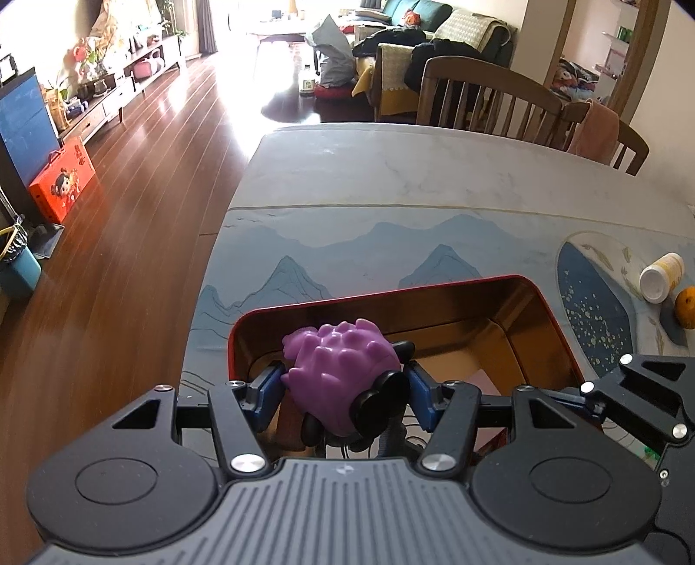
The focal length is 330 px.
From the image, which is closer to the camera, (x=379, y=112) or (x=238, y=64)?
(x=379, y=112)

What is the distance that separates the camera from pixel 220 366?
7.91 inches

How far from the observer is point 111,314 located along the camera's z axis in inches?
40.12

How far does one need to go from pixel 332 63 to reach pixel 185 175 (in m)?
1.273

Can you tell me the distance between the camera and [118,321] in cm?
100.5

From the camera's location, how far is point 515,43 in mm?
1313

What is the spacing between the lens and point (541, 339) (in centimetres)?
17.5

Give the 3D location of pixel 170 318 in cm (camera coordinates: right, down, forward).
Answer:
(-61.6, 10.0, 104.0)

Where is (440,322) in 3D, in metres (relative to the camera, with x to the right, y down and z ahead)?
(0.066, 0.022, 0.213)

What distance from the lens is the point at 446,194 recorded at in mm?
322

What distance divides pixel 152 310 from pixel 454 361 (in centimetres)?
114.6

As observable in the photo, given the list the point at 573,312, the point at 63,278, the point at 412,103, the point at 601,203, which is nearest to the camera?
the point at 573,312

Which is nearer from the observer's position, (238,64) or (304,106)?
(304,106)

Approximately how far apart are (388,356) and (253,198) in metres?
0.231

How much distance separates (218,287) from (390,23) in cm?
385.0

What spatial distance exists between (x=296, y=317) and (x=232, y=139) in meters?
1.997

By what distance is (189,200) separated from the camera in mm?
1421

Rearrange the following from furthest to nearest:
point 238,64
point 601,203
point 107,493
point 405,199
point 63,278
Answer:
point 238,64
point 63,278
point 601,203
point 405,199
point 107,493

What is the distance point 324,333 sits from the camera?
0.453 ft

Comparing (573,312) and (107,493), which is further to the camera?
(573,312)

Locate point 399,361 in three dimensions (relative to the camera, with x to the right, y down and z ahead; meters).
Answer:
(0.024, 0.030, 0.134)

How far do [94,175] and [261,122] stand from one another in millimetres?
1194

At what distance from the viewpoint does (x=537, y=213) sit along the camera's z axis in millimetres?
323
